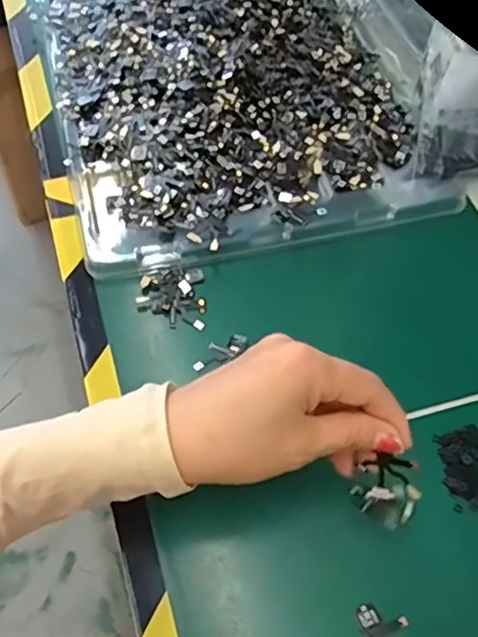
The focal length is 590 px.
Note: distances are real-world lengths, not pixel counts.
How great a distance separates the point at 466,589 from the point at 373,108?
13.84 inches

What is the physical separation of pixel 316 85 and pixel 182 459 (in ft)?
1.166

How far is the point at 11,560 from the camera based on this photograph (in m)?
1.009

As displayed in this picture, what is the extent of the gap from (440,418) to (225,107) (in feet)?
0.930

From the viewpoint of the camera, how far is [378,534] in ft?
1.048

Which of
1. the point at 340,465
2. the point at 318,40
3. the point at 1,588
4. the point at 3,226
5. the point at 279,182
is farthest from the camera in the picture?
the point at 3,226

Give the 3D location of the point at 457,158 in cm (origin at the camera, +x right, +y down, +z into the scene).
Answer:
(15.7, -11.5, 44.4)

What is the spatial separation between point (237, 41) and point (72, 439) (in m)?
0.390

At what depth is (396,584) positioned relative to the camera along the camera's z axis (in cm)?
30.7

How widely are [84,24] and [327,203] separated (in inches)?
11.18

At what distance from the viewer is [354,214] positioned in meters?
0.422

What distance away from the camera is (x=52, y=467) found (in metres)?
0.253

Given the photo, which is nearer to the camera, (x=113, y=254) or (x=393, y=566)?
(x=393, y=566)

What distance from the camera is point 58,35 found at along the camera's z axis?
53.0 centimetres

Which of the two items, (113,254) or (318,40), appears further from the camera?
(318,40)

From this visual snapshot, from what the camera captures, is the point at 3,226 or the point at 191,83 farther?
the point at 3,226

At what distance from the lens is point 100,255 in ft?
1.306

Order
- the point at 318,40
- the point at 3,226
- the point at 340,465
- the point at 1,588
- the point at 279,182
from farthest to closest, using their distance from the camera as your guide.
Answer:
the point at 3,226 > the point at 1,588 > the point at 318,40 > the point at 279,182 > the point at 340,465

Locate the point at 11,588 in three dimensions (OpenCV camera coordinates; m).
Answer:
(-0.394, 0.467, 0.976)

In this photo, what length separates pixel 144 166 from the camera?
0.433 metres

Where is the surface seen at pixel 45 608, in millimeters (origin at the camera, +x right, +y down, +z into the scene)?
(-330, 497, 966)

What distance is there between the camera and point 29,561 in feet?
3.322

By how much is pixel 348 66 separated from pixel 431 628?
0.420 metres
